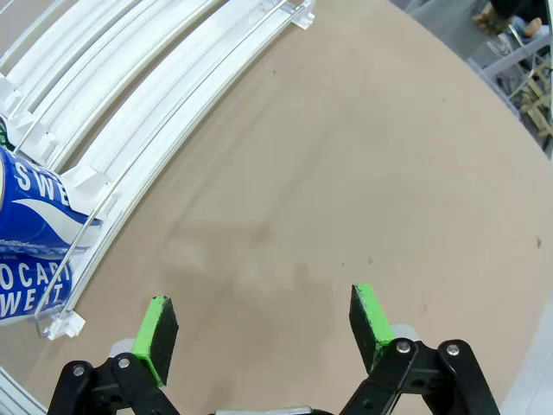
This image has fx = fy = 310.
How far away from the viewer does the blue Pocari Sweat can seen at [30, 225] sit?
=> 124 mm
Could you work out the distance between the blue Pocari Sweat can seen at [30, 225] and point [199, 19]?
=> 246 mm
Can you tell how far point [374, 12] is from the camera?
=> 311 mm
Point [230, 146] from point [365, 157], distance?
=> 123 mm
